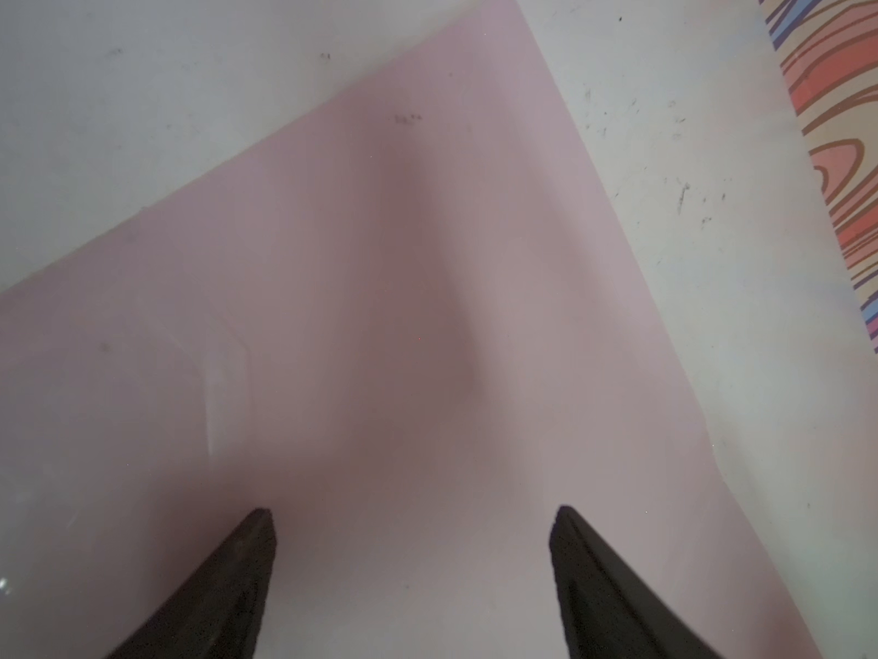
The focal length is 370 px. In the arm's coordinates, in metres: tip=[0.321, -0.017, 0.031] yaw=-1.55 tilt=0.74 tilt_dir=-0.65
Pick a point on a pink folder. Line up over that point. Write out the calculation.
Pink folder: at (364, 341)
Spot straight below the gripper: (370, 509)
Error right in the picture: about -0.002 m
Error up in the picture: about 0.047 m
Picture right, in the arm's axes = (cos(yaw), sin(yaw)) = (cos(-1.55), sin(-1.55)) = (0.021, -1.000)
Picture up, in the arm's axes = (-sin(yaw), cos(yaw)) = (1.000, 0.021)
Move = error right * picture right + error up * picture up = -0.002 * (0.021, -1.000) + 0.047 * (1.000, 0.021) = (0.047, 0.003) m
New position = tip + move = (0.321, -0.017) + (0.047, 0.003) = (0.368, -0.014) m
Length of the move = sqrt(0.047^2 + 0.003^2) = 0.047 m
Lined up to begin with (within 0.02 m)? 0.047 >= 0.02, so no
